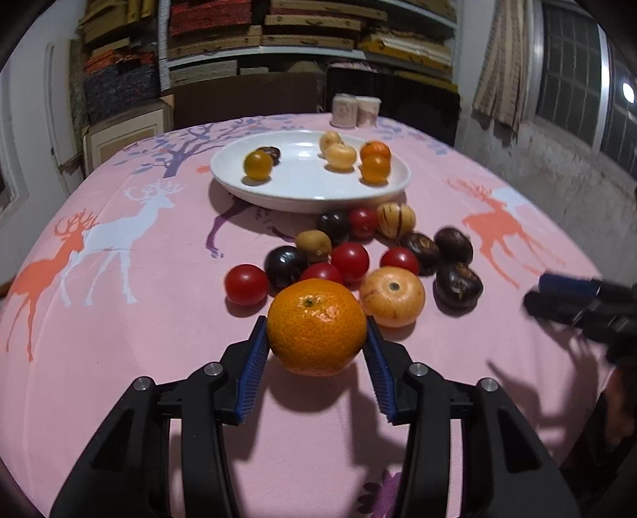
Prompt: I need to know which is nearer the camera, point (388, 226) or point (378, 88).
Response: point (388, 226)

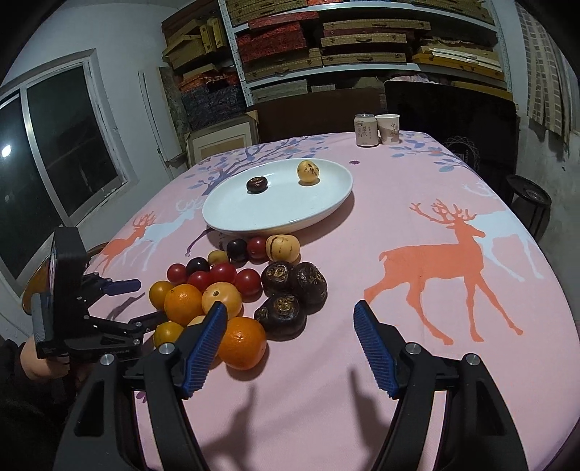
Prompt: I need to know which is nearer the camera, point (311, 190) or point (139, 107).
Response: point (311, 190)

